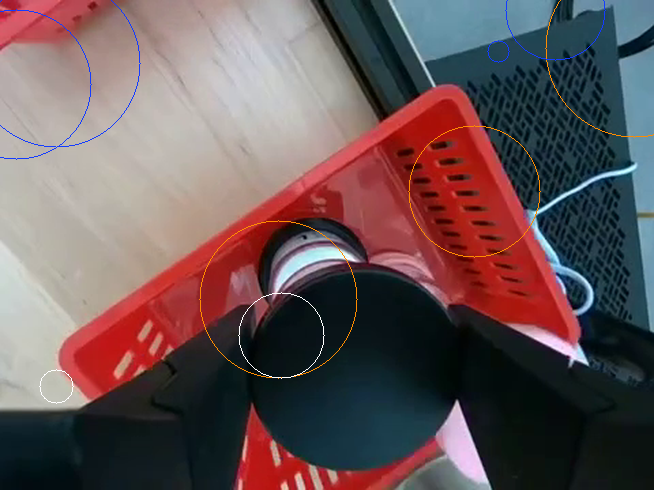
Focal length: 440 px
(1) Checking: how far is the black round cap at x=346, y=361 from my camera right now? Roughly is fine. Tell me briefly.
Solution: Roughly 0.10 m from the viewpoint.
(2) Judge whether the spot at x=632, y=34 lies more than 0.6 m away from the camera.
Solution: yes
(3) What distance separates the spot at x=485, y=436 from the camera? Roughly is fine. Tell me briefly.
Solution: That's 0.09 m.
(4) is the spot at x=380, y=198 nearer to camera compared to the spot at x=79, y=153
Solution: no
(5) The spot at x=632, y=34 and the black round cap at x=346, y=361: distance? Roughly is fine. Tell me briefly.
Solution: The distance is about 1.37 m.
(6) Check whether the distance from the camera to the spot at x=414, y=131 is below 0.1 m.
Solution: no
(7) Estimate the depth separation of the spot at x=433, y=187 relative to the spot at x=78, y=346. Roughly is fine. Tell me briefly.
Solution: About 0.06 m.
